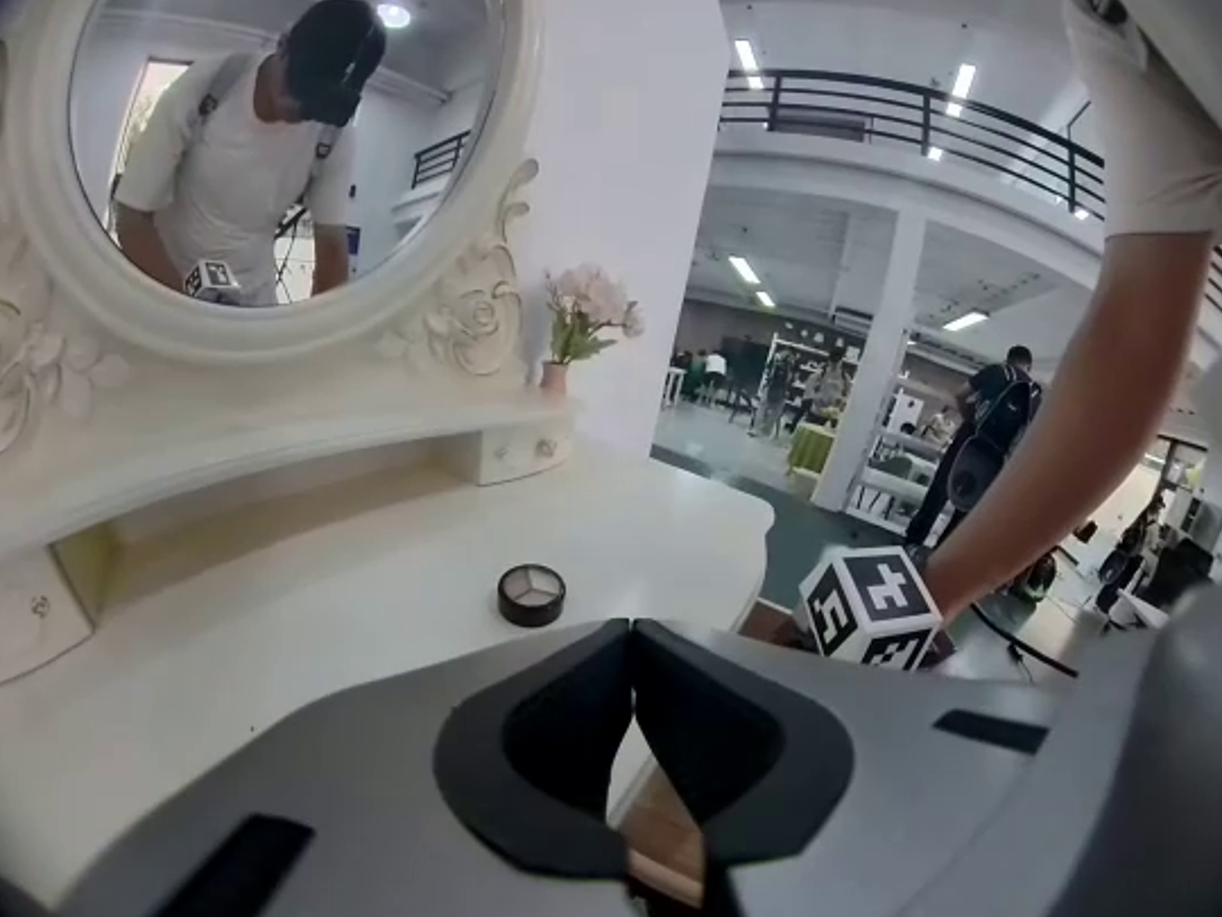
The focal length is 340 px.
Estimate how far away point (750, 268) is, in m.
3.610
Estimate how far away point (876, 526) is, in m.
2.406
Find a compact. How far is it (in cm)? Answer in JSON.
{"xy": [532, 594], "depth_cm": 22.6}
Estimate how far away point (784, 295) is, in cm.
369.2
